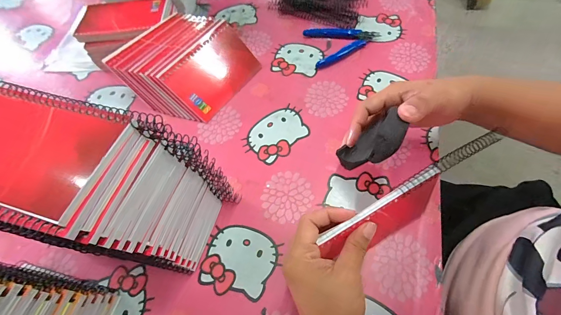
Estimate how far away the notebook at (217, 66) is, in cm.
39.5
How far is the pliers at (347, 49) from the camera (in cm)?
44.7
